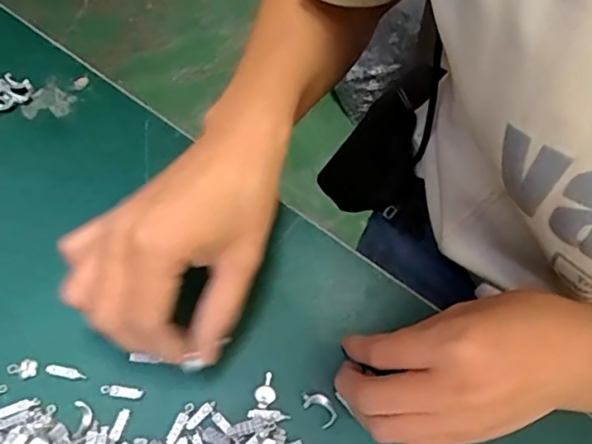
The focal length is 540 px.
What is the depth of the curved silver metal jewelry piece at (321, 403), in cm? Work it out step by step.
Edges: (302, 394), (331, 425)
Actual size ≈ 2.2 cm
Size in the image = √((331 - 302)² + (425 - 394)²) = 42 px
Depth = focal length · actual size / size in the image = 540 · 2.2 / 42 = 28.3 cm
